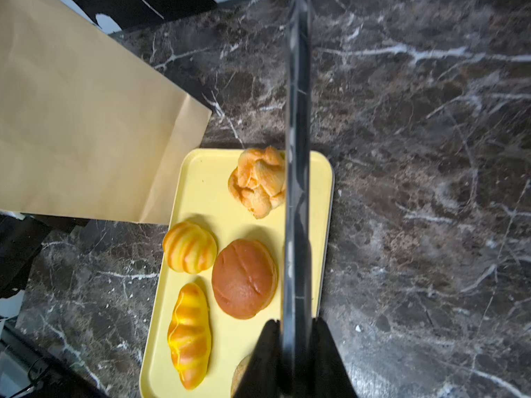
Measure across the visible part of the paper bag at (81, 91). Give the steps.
Physical size ≈ 22.3 cm
Endpoints: (71, 216), (87, 23)
Size in the image = √((87 − 71)² + (216 − 23)²) = 194 px
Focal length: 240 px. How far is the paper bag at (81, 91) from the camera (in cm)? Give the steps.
Distance = focal length × physical size / size in the image = 240 × 22.3 / 194 = 27.6 cm
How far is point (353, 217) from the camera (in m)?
0.303
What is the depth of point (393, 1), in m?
0.328
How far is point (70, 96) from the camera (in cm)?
26.7
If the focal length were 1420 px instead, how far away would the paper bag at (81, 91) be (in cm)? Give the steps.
Distance = focal length × physical size / size in the image = 1420 × 22.3 / 194 = 163.2 cm
